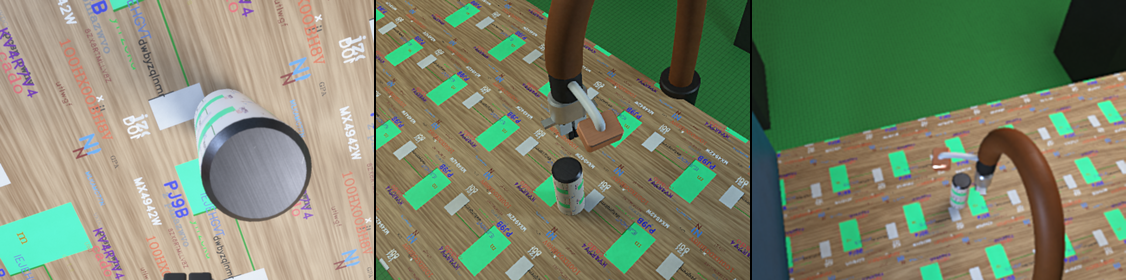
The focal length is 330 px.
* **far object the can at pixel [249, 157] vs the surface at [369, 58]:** surface at [369, 58]
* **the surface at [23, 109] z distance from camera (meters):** 0.282
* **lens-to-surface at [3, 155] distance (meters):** 0.292
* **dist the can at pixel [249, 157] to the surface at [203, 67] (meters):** 0.139
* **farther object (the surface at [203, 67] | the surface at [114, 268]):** surface at [114, 268]
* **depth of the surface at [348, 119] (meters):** 0.285
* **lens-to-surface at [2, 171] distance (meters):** 0.296
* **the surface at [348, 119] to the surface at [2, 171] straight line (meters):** 0.305
